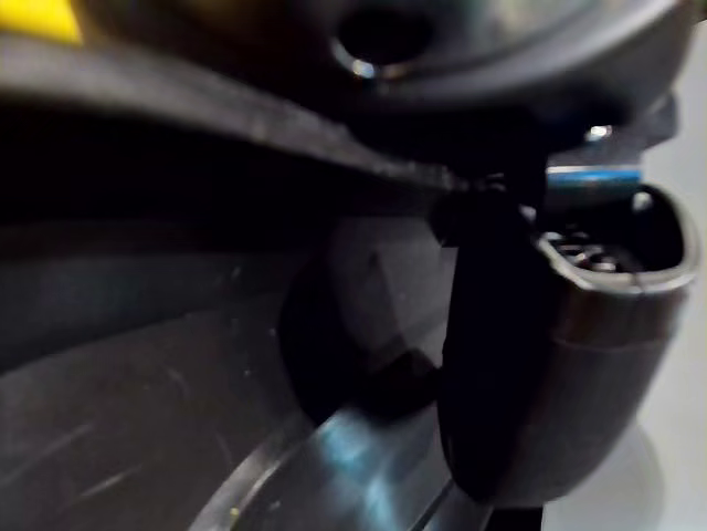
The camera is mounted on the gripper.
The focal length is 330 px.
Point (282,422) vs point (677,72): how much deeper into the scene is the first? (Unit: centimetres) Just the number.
2.7
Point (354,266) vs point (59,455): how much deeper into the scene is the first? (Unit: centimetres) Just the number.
4.2
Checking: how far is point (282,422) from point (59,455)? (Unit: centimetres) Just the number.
4.2
